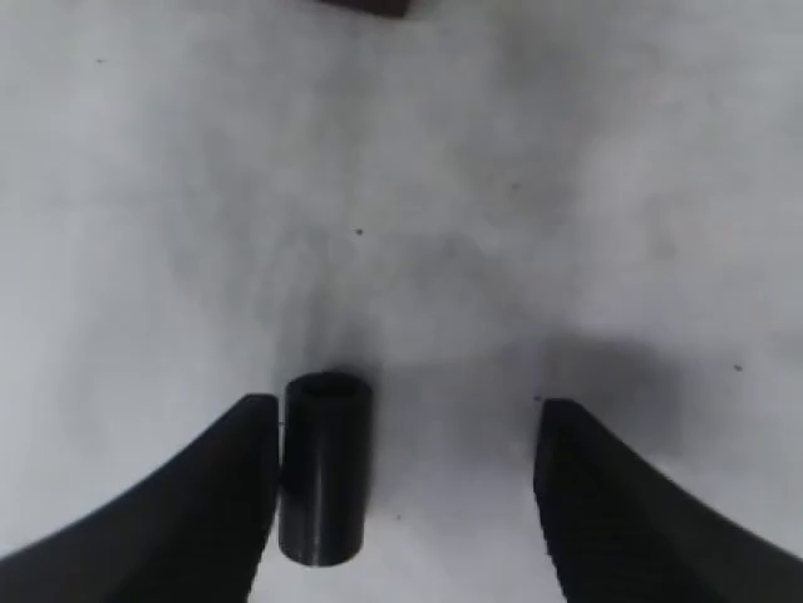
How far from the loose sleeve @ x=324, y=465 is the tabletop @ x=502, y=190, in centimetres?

Somewhere around 6.4 centimetres.

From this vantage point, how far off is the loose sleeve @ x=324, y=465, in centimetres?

12.2 centimetres, roughly.

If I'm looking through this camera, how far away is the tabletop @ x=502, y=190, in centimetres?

12.1 centimetres, roughly.

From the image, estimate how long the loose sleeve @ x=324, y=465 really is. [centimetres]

close to 3.8 centimetres

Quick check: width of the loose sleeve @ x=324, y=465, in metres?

Maybe 0.018 metres.

